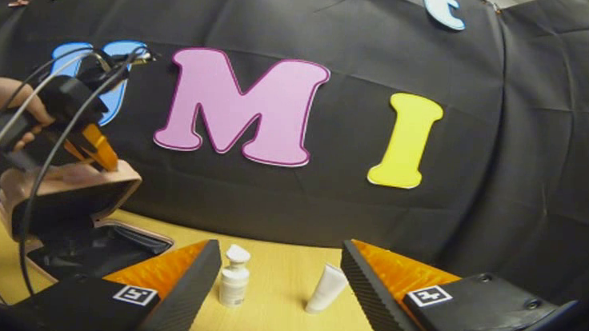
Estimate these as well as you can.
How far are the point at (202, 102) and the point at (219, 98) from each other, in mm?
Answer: 43 mm.
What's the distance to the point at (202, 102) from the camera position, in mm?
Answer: 516 mm.
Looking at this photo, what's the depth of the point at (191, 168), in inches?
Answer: 22.6 in.
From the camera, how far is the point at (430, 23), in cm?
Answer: 51.0 cm.
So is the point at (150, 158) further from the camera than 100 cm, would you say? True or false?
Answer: False.
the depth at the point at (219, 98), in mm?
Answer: 519 mm.
